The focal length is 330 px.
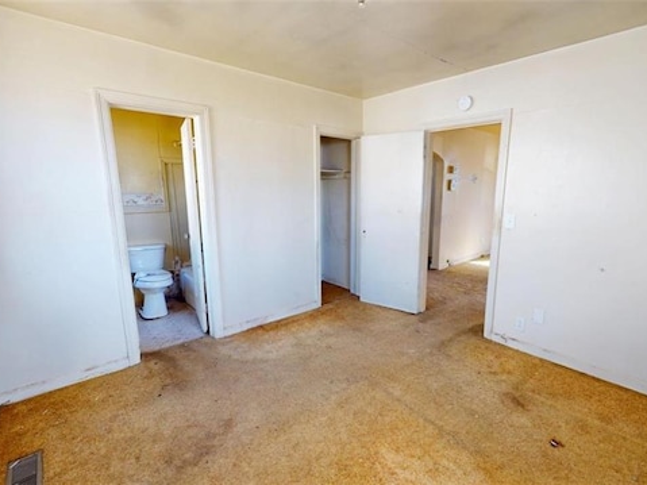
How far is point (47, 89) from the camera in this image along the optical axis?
2109 millimetres

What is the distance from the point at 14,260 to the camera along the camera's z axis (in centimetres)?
212

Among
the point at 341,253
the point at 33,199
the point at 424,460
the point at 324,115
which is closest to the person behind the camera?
the point at 424,460

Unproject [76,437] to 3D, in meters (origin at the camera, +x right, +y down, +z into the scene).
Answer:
(-1.31, 1.04, 1.89)

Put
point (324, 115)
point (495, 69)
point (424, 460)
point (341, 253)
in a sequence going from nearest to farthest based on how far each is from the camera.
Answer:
point (424, 460) → point (495, 69) → point (324, 115) → point (341, 253)

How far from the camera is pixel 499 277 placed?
2.72 meters

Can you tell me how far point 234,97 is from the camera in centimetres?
281

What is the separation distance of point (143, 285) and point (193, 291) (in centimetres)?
45

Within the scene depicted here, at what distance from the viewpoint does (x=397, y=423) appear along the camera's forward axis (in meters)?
1.86

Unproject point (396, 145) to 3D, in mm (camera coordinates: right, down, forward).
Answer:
(750, -978, 3306)

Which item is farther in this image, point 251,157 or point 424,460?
point 251,157

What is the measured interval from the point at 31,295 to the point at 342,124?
9.39 ft

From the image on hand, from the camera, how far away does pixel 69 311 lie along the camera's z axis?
2324mm

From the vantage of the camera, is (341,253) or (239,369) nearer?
(239,369)

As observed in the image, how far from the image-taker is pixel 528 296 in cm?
255

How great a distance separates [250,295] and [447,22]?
258cm

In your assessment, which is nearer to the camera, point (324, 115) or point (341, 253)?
point (324, 115)

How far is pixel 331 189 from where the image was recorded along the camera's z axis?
14.2ft

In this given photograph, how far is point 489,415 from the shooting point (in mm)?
1897

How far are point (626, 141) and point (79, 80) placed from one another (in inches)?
136

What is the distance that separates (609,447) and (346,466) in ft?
4.51

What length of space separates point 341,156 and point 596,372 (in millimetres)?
3248

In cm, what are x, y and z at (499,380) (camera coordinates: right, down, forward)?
(124, 97, 224)
